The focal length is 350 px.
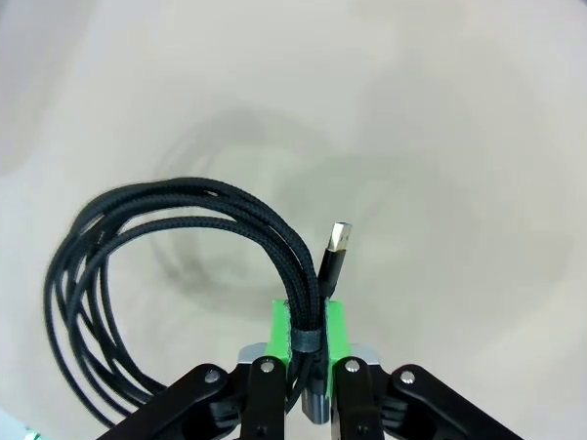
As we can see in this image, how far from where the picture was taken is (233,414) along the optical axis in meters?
0.093

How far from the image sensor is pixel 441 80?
0.675ft

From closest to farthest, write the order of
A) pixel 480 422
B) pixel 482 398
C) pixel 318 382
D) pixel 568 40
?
pixel 480 422 < pixel 318 382 < pixel 568 40 < pixel 482 398

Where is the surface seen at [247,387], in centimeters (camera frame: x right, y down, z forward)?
(-1.4, 4.9, 9.4)

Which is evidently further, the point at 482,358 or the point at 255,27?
the point at 482,358

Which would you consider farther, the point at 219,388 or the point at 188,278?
the point at 188,278

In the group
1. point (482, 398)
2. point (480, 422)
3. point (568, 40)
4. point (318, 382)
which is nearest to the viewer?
point (480, 422)

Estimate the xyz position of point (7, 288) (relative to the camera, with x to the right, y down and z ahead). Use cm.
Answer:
(-26.5, 6.1, 24.5)

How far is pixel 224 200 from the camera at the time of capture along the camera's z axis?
0.128 metres

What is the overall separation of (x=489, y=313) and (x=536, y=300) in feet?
0.153

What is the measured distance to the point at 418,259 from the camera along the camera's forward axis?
0.228 m

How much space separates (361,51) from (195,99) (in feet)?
0.362

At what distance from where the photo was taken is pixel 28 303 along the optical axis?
0.246 metres

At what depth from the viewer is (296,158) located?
0.717ft

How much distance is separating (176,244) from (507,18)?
0.289 meters

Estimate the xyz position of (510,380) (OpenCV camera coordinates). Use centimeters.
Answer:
(19.2, 14.2, 24.8)

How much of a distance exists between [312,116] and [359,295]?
12.2 centimetres

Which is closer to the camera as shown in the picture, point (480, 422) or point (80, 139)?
point (480, 422)

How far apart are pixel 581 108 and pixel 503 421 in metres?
0.291

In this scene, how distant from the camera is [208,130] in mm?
217

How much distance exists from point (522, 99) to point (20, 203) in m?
0.394

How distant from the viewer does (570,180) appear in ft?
0.700

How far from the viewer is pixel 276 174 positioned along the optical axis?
221 millimetres
